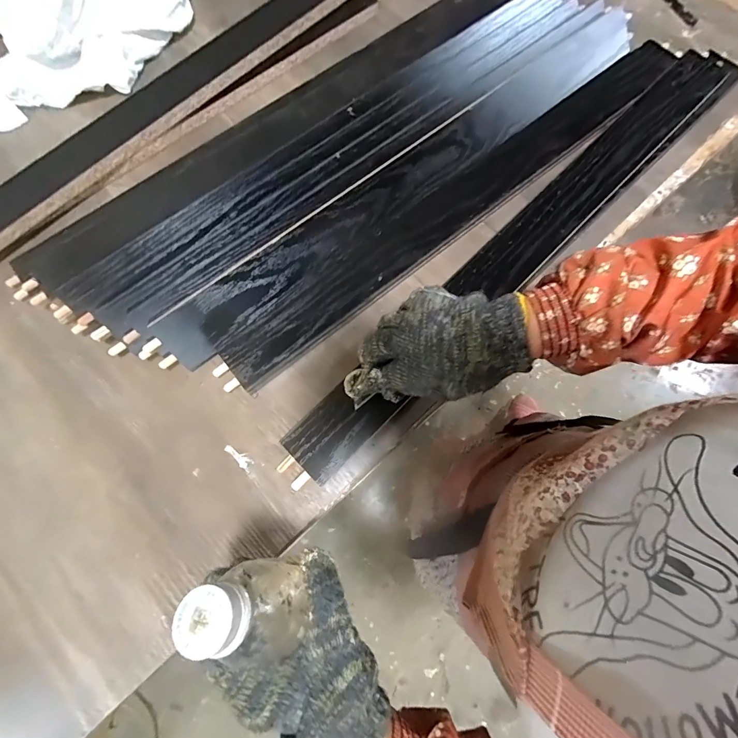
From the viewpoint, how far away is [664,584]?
0.573 feet

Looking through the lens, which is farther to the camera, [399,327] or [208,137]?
[208,137]

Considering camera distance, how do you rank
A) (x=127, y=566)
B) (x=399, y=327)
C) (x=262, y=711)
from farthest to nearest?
(x=127, y=566), (x=399, y=327), (x=262, y=711)

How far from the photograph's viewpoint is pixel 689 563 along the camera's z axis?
173mm

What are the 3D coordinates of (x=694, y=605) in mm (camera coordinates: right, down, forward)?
(141, 103, 164)

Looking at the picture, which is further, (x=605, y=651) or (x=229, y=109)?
(x=229, y=109)

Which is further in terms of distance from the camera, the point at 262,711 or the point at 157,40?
the point at 157,40

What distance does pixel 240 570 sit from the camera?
0.217 meters

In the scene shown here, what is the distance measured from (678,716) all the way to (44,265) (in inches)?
22.36

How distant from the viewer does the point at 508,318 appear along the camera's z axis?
286 mm

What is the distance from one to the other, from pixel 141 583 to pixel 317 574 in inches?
7.67

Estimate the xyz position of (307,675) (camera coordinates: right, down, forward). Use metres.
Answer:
(-0.036, 0.180, 0.222)

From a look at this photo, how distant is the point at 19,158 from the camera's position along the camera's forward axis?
0.456 metres

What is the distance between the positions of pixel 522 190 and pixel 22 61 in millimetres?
627

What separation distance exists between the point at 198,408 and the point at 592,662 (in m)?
0.353

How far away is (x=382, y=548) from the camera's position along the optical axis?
1.130m

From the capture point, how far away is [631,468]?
20.9cm

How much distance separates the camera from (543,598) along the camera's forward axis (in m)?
0.207

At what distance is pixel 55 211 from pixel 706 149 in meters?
0.755

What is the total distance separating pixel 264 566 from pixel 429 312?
0.675 feet

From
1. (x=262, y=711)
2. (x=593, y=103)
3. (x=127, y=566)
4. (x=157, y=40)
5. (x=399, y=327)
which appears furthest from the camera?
(x=157, y=40)

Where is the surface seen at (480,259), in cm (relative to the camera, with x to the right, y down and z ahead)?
(11.2, -11.1, 37.9)

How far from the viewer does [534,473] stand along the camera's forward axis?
10.91 inches
